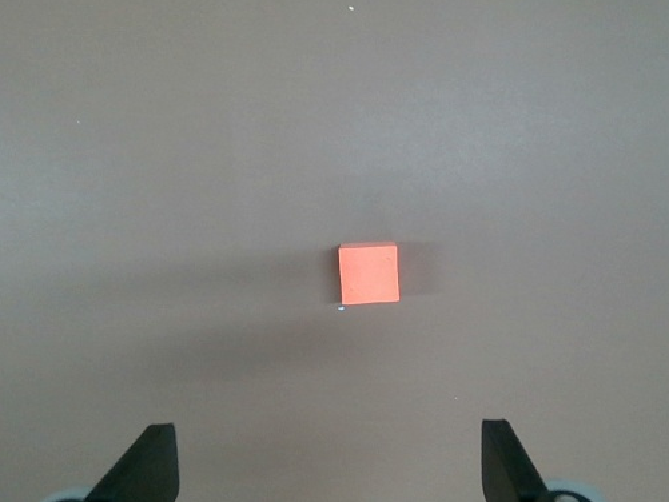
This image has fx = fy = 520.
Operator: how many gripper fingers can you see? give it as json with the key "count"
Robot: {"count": 2}
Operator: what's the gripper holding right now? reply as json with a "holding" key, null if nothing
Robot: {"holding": null}
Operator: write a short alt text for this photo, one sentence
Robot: a small orange block sits on a plain grey surface, with dark gripper fingers at the bottom edge.
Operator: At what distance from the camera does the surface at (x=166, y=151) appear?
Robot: It's roughly 61.6 cm from the lens.
